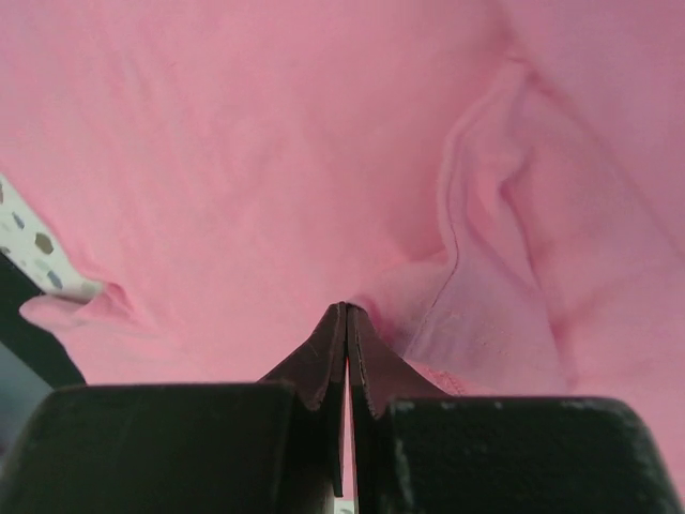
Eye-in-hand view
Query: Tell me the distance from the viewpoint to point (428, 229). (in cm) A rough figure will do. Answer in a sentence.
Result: The distance between the lens and point (428, 229) is 17 centimeters.
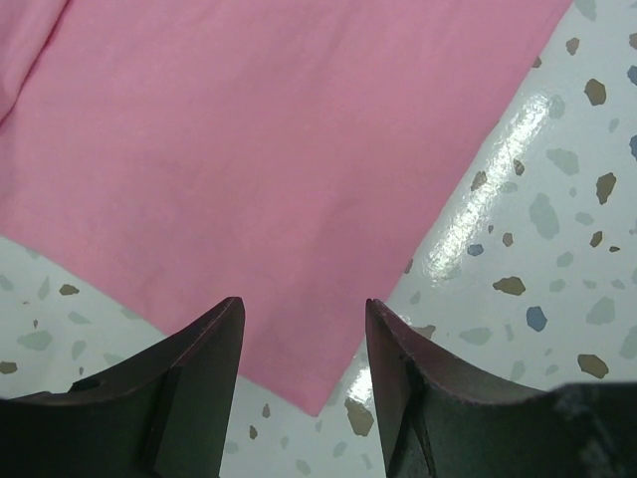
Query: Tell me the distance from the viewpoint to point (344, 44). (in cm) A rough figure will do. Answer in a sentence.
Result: The distance between the lens and point (344, 44) is 23 centimeters.
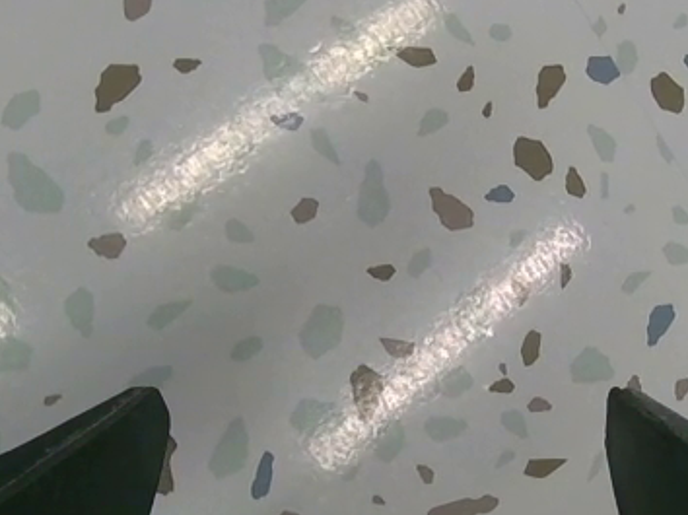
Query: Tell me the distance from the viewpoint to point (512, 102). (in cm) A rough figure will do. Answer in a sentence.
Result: The distance between the lens and point (512, 102) is 29 centimeters.
